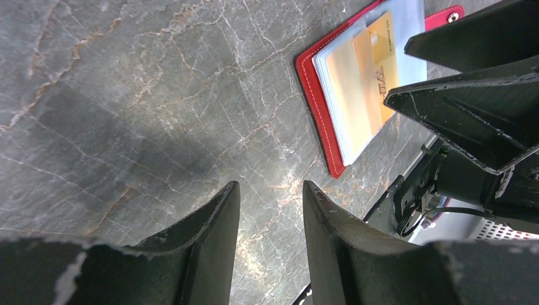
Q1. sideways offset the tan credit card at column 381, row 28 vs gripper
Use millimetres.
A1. Looks like 85 millimetres to the right.

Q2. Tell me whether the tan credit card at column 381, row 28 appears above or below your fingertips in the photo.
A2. The tan credit card at column 381, row 28 appears above the fingertips in the photo.

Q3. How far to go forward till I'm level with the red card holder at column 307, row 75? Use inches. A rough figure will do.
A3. Approximately 3 inches.

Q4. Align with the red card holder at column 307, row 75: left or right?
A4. I'm going with right.

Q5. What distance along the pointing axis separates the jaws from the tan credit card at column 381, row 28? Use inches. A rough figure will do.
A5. 5 inches.

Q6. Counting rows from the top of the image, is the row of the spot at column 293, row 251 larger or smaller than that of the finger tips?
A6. The row number is larger for the spot at column 293, row 251.

